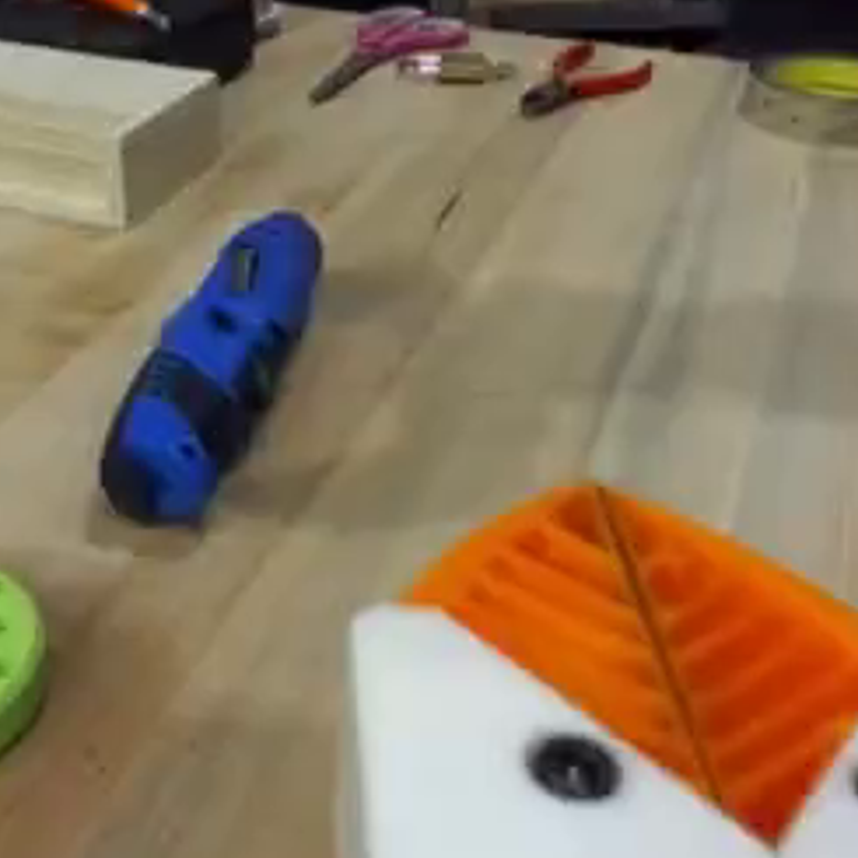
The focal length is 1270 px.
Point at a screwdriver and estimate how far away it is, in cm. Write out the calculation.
Position in the image: (215, 362)
Edge pixels: (159, 338), (275, 396)
Size in the image = sqrt((275 - 159)^2 + (396 - 338)^2) = 130 px
True size ≈ 5.0 cm
Depth = focal length * true size / size in the image = 1270 * 5.0 / 130 = 48.8 cm
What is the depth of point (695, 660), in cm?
13.1
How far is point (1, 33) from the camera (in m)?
0.788
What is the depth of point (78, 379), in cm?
54.5
